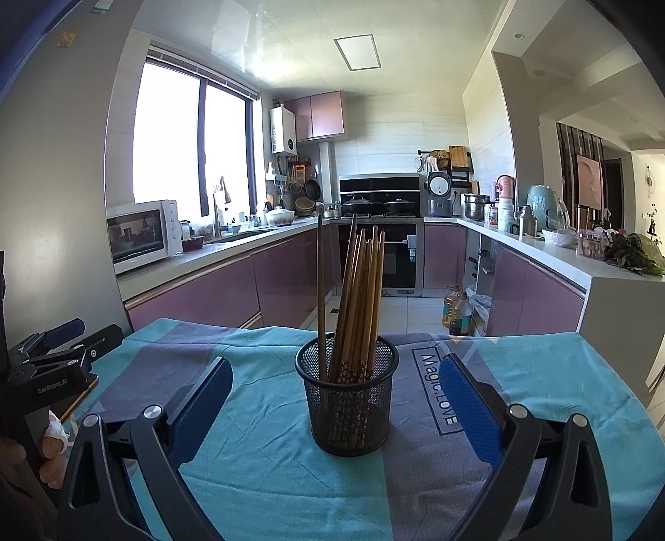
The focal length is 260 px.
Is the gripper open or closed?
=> The gripper is open.
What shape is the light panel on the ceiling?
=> The ceiling light panel is rectangular.
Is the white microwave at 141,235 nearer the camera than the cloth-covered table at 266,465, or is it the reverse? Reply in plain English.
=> The cloth-covered table, it seems.
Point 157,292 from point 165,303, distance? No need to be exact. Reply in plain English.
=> About 5 centimeters apart.
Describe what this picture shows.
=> A black mesh holder full of wooden chopsticks stands on a cloth-covered table between black and blue gripper fingers, with a kitchen with purple cabinets behind it.
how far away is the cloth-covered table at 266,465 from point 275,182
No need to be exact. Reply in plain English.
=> Approximately 258 centimeters.
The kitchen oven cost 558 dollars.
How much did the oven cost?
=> 558 dollars
